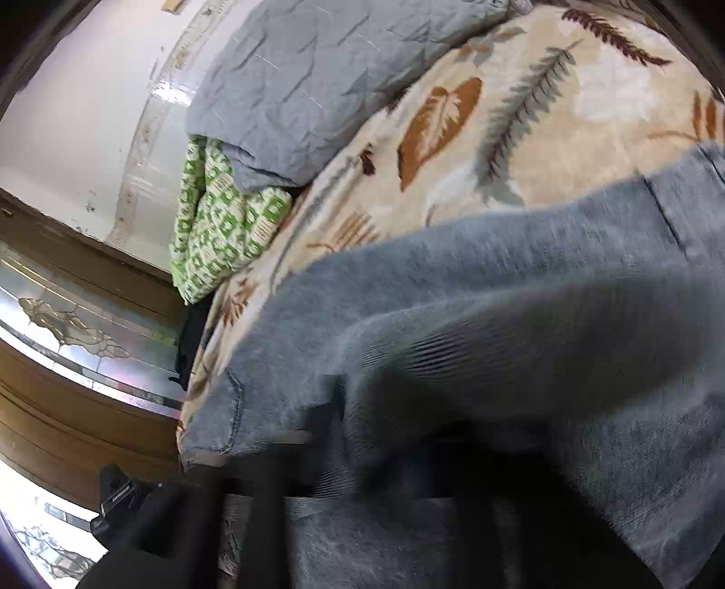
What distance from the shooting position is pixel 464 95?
22.8 cm

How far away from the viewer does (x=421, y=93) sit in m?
0.28

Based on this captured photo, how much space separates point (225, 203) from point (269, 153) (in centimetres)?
14.0

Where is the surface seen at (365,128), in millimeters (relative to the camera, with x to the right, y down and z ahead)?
(-2, -288, 376)

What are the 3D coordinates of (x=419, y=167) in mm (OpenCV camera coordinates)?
(50, -136, 238)

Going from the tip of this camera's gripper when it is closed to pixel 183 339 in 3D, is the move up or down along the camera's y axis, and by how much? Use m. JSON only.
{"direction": "down", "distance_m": 0.044}

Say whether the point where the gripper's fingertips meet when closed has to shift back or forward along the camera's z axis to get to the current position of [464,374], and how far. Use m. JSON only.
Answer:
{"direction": "back", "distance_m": 0.054}

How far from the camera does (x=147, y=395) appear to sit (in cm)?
71.5

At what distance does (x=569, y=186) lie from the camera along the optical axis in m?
0.12

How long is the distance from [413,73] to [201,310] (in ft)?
2.31

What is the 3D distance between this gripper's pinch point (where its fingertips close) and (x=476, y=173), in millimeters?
159

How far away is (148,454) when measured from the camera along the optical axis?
24.12 inches

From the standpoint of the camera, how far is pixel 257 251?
0.51m

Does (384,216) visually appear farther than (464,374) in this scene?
Yes

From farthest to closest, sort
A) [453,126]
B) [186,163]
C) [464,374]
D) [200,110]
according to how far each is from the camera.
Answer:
[186,163], [200,110], [453,126], [464,374]

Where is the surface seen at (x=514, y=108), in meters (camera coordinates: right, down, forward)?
(0.128, -0.177, 0.172)

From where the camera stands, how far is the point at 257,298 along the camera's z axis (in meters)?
0.44

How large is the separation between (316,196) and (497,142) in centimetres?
31.2

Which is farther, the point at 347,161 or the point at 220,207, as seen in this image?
the point at 220,207

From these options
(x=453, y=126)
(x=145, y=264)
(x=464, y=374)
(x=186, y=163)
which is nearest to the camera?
(x=464, y=374)

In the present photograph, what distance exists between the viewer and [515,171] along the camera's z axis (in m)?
0.15

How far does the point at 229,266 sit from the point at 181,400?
623 mm

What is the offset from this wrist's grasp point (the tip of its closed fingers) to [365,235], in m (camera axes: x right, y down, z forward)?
(-0.003, -0.108, 0.133)

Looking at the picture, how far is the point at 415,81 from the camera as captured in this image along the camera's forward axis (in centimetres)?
32.4

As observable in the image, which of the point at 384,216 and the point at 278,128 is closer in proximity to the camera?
the point at 384,216

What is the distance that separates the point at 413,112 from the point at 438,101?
0.04m

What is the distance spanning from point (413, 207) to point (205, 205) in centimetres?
54.7
